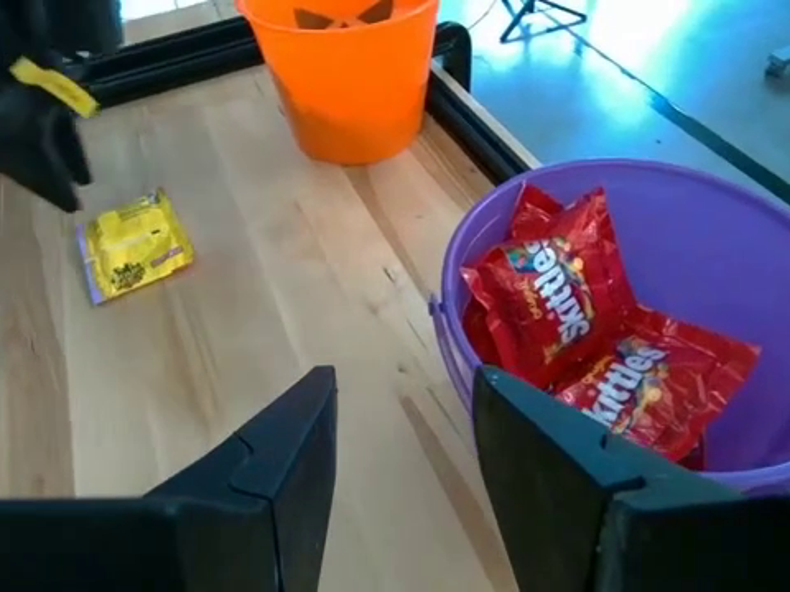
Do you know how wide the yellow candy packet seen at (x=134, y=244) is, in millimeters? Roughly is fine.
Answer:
72 mm wide.
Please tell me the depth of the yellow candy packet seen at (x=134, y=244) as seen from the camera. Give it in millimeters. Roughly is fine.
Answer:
382 mm, roughly.
